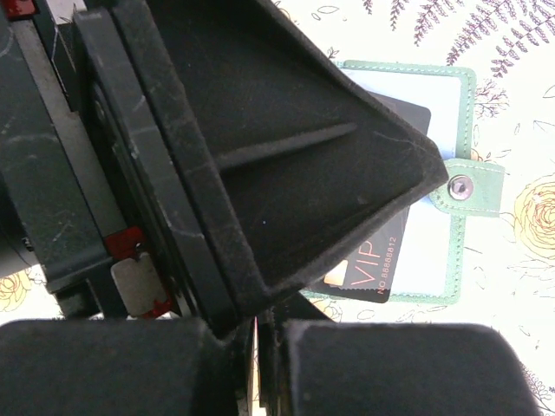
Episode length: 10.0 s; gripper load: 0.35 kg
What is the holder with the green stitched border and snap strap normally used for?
It is normally used for keeping cards or documents together and protected.
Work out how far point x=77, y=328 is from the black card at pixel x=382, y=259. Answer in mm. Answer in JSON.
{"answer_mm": 153}
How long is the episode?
10.0 s
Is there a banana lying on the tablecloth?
No, there is no banana in view.
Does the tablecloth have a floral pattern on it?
Yes, it is printed with flowers and leafy sprigs.
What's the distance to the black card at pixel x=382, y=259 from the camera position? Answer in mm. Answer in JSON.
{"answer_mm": 170}
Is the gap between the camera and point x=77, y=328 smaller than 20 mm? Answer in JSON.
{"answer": false}
